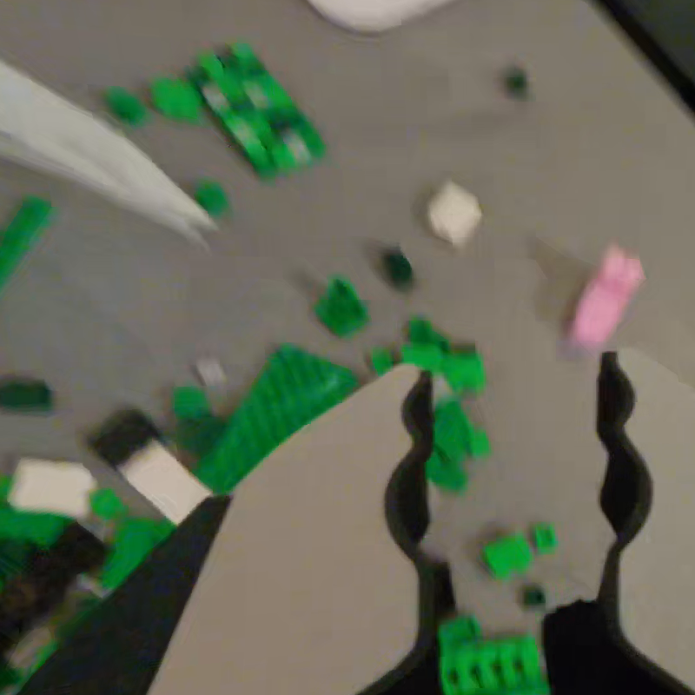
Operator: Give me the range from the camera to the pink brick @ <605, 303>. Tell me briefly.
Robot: The pink brick @ <605, 303> is at a depth of 29.3 centimeters.
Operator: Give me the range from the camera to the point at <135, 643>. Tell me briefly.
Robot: The point at <135, 643> is at a depth of 7.8 centimeters.
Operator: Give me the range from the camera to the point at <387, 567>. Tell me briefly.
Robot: The point at <387, 567> is at a depth of 8.1 centimeters.
